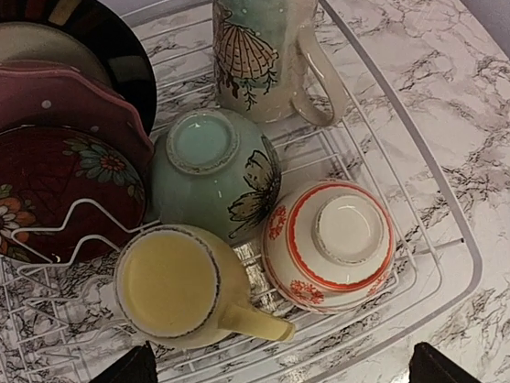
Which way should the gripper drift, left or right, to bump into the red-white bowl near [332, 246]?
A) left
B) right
B)
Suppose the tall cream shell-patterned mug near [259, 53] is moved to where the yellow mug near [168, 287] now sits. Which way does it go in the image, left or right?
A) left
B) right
A)
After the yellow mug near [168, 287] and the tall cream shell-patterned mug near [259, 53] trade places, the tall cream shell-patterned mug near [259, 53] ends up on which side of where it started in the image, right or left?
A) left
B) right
A)
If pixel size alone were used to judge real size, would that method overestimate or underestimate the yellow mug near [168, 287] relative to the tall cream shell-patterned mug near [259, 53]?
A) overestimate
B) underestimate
A)
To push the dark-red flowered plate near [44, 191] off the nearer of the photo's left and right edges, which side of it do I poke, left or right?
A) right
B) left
A)
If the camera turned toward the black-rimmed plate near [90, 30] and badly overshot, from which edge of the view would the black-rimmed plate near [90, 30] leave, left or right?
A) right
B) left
A)
